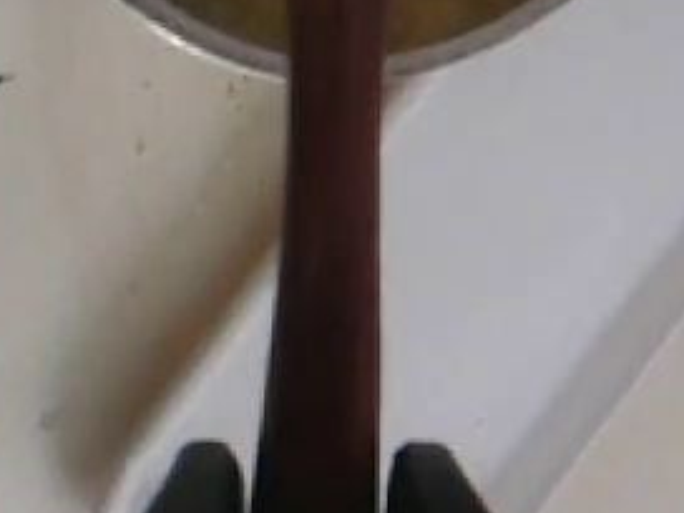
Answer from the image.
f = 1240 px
How much farther the point at (672, 328) is than the point at (235, 491) from the camera: 29.5 centimeters.
In camera coordinates, the point at (408, 209) has a depth of 27.9 centimeters.
The vector from the point at (235, 491) to the point at (383, 36) has a length of 4.1 centimeters.
Relative to the camera, the point at (325, 54) sits at a depth of 10.5 centimeters.
From the viewpoint of this photo, the point at (126, 292) is 23.2 centimeters away.
The range from the camera to the point at (61, 230) is 21.3 centimeters.
In this image, the depth of the point at (383, 36) is roughly 10.8 centimeters.
